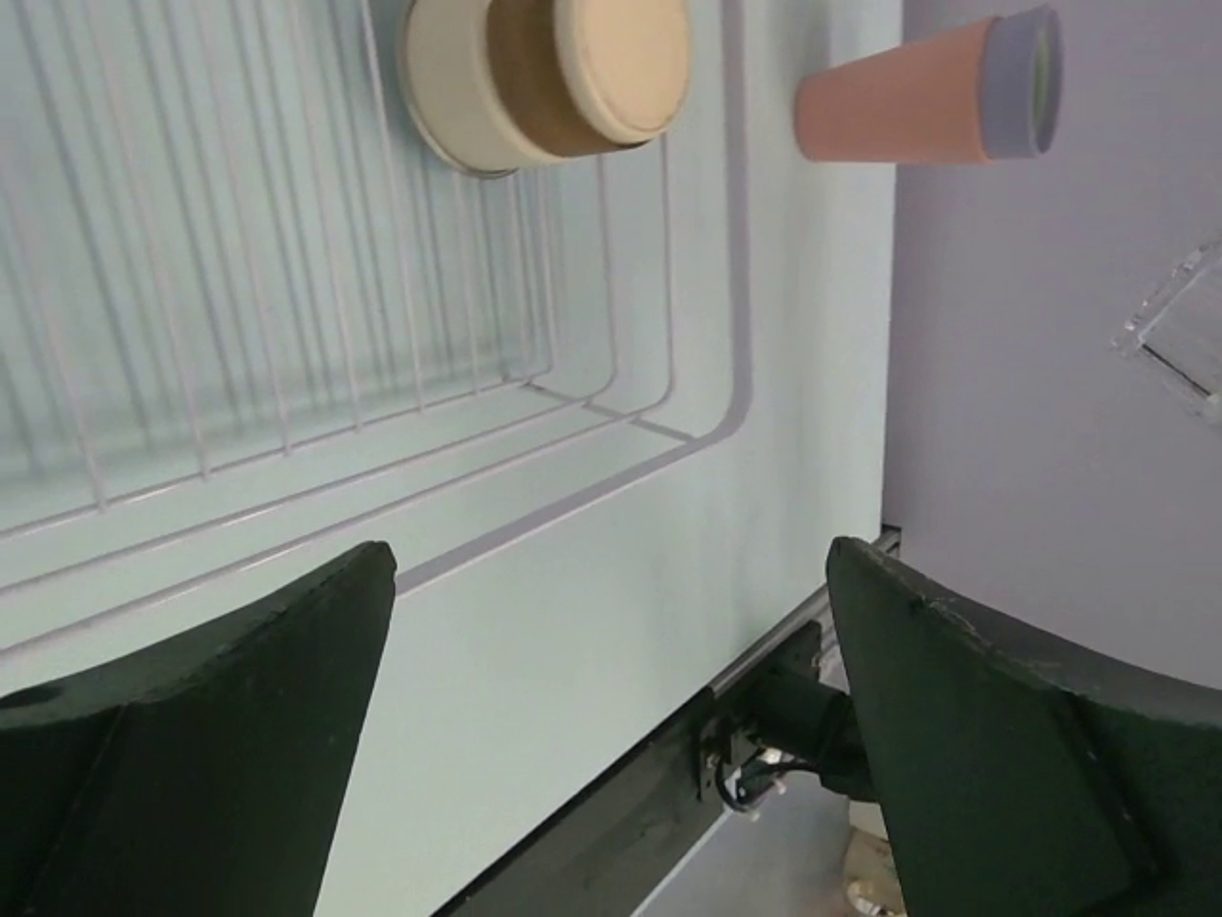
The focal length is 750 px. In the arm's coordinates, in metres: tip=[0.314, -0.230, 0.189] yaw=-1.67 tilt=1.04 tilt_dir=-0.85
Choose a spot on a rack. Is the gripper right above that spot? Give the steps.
Rack: at (291, 335)
Going straight down, the gripper lands at: (228, 448)
Gap right in the picture ≈ 0.027 m
Gap up in the picture ≈ 0.040 m
Picture right, in the arm's axes = (cos(yaw), sin(yaw)) = (cos(-1.67), sin(-1.67)) = (-0.099, -0.995)
Picture up, in the arm's axes = (-sin(yaw), cos(yaw)) = (0.995, -0.099)
Move = gap right × picture right + gap up × picture up = 0.027 × (-0.099, -0.995) + 0.040 × (0.995, -0.099) = (0.037, -0.031) m
Target = tip + move = (0.314, -0.230) + (0.037, -0.031) = (0.351, -0.261) m
Distance to move = √(0.037² + (-0.031)²) = 0.048 m
Lined up (within 0.02 m)? 0.048 ≥ 0.02, so no
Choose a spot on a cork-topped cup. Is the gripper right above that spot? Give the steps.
Cork-topped cup: at (516, 85)
Going straight down, the gripper lands at: (228, 448)
Gap right in the picture ≈ 0.073 m
Gap up in the picture ≈ 0.122 m
Picture right, in the arm's axes = (cos(yaw), sin(yaw)) = (cos(-1.67), sin(-1.67)) = (-0.099, -0.995)
Picture up, in the arm's axes = (-sin(yaw), cos(yaw)) = (0.995, -0.099)
Move = gap right × picture right + gap up × picture up = 0.073 × (-0.099, -0.995) + 0.122 × (0.995, -0.099) = (0.114, -0.085) m
Target = tip + move = (0.314, -0.230) + (0.114, -0.085) = (0.428, -0.315) m
Distance to move = √(0.114² + (-0.085)²) = 0.142 m
Lined up (within 0.02 m)? 0.142 ≥ 0.02, so no
